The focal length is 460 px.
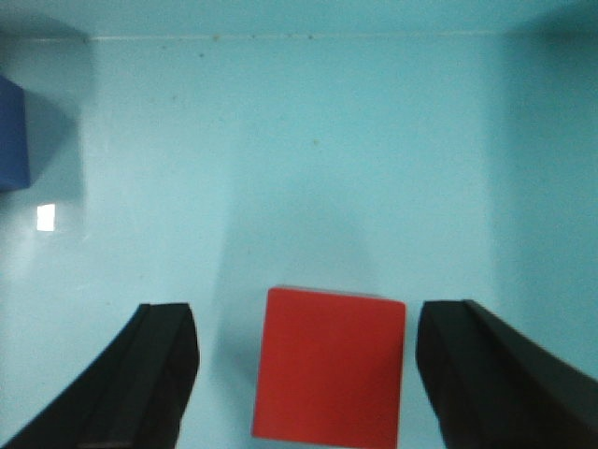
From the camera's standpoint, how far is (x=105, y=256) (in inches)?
6.08

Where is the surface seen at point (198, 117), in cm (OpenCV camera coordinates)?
(-3.5, -3.2, 16.1)

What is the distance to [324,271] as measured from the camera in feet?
0.51

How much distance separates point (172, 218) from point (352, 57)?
0.277 ft

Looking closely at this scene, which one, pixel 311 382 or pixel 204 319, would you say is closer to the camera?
pixel 311 382

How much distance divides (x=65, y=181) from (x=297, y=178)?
0.257ft

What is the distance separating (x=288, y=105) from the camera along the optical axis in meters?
0.16

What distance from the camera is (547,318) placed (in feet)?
0.50

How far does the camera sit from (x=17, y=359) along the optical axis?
15.0 cm

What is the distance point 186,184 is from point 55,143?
0.153 ft

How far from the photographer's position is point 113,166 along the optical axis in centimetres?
15.8

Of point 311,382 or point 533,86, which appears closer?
point 311,382

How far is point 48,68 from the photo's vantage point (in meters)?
0.16

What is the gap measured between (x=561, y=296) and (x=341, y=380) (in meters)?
0.09

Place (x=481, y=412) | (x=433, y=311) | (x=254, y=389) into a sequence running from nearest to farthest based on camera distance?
(x=481, y=412)
(x=433, y=311)
(x=254, y=389)

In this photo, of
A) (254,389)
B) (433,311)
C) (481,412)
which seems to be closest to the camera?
(481,412)

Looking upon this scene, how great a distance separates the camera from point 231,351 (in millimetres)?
151

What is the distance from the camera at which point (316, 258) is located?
155 mm

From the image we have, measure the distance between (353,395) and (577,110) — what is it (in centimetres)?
12.6

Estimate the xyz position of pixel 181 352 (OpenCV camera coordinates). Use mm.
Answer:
(-26, 32, 104)

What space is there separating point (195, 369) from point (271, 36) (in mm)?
113

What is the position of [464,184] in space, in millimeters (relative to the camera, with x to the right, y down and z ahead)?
(57, -8, 159)
